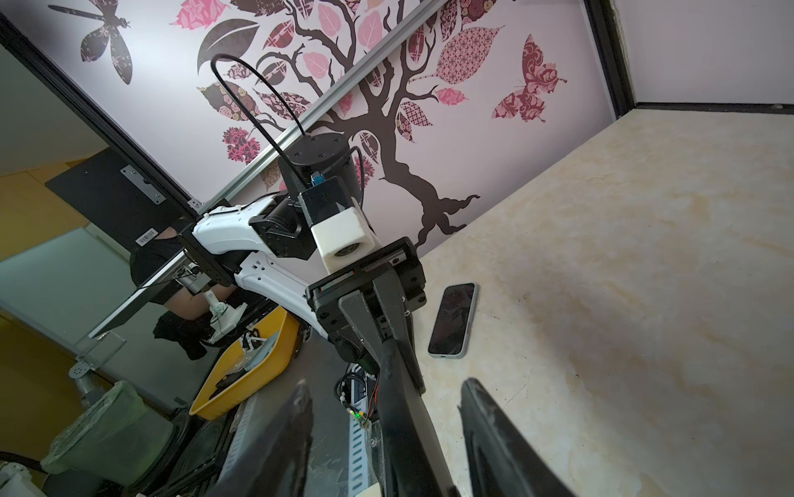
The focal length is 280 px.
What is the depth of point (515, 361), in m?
0.404
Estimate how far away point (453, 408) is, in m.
0.410
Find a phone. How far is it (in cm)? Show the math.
Position in the image: (456, 313)
Edge pixels: (445, 357), (462, 284)
Apparent size = √((462 − 445)² + (357 − 284)²) = 75 px
True size ≈ 14.7 cm
Distance = focal length × true size / apparent size = 280 × 14.7 / 75 = 54.9 cm
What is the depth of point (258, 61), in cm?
61.3
